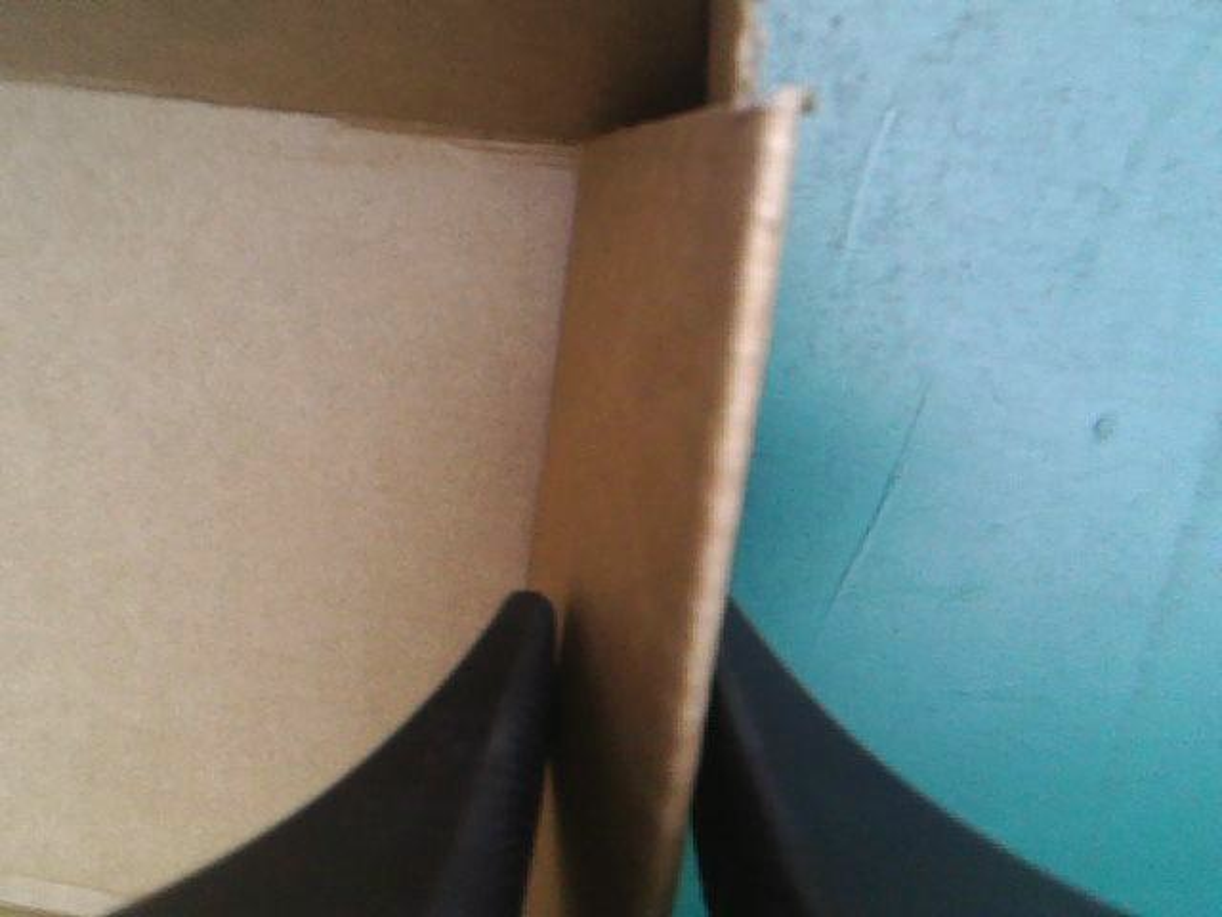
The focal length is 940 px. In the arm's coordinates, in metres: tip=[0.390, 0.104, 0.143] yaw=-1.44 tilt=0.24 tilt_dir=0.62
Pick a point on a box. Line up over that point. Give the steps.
Box: at (388, 291)
Spot straight below the gripper: (618, 664)
Gap right in the image ~ -0.048 m
Gap up in the image ~ 0.046 m
Image right, in the arm's axes = (cos(yaw), sin(yaw)) = (cos(-1.44), sin(-1.44)) = (0.130, -0.991)
Image up, in the arm's axes = (-sin(yaw), cos(yaw)) = (0.991, 0.130)
Move = gap right * image right + gap up * image up = -0.048 * (0.130, -0.991) + 0.046 * (0.991, 0.130) = (0.039, 0.054) m
Target = tip + move = (0.390, 0.104) + (0.039, 0.054) = (0.429, 0.158) m
Distance to move = sqrt(0.039**2 + 0.054**2) = 0.067 m
Lined up already (within 0.02 m)? 0.067 >= 0.02, so no
